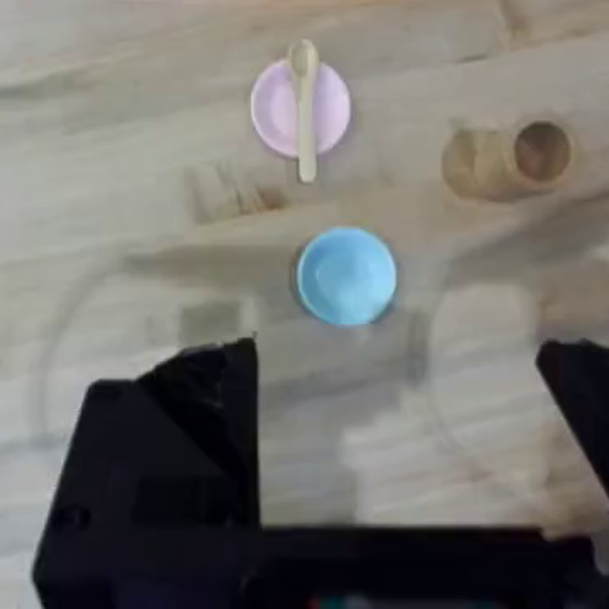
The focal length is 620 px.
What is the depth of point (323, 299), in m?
0.49
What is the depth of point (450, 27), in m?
0.50
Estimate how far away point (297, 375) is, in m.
0.49
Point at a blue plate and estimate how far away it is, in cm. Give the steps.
Position in the image: (345, 272)
Edge pixels: (296, 276), (396, 276)
Size in pixels = 396 - 296 = 100 px
Physical size ≈ 7.9 cm
Depth = focal length · physical size / size in pixels = 620 · 7.9 / 100 = 49.0 cm
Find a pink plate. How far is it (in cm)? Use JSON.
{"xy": [273, 111], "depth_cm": 48.7}
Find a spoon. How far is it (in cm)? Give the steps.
Position in the image: (304, 60)
Edge pixels: (303, 41), (303, 182)
Size in pixels = 182 - 41 = 141 px
Physical size ≈ 10.8 cm
Depth = focal length · physical size / size in pixels = 620 · 10.8 / 141 = 47.5 cm
